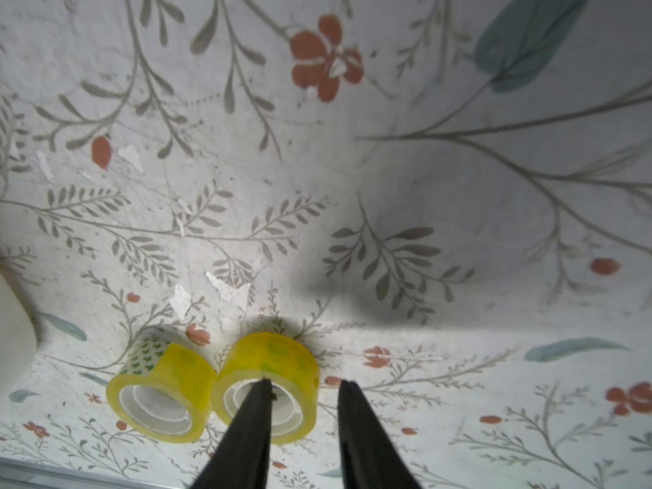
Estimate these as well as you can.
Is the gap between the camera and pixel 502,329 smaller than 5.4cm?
no
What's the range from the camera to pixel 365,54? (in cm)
The depth is 7.1cm.
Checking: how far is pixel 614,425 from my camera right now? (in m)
Pixel 614,425 sits about 0.124m away.
